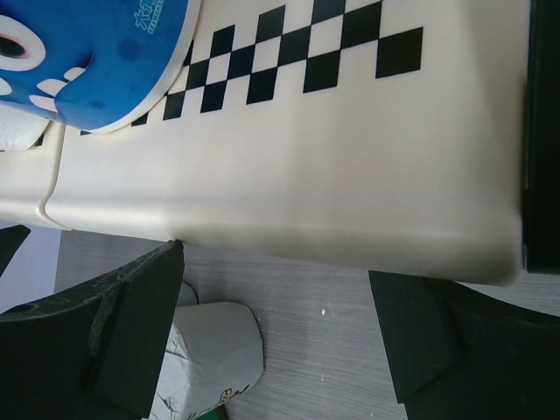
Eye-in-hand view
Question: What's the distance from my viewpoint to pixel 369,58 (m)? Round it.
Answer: 0.10 m

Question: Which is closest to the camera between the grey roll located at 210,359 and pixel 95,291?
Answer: pixel 95,291

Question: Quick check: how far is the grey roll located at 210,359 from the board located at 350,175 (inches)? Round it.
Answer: 10 in

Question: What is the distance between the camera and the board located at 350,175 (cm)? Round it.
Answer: 9 cm

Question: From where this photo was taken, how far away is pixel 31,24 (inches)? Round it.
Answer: 4 in

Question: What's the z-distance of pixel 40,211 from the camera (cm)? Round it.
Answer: 20 cm

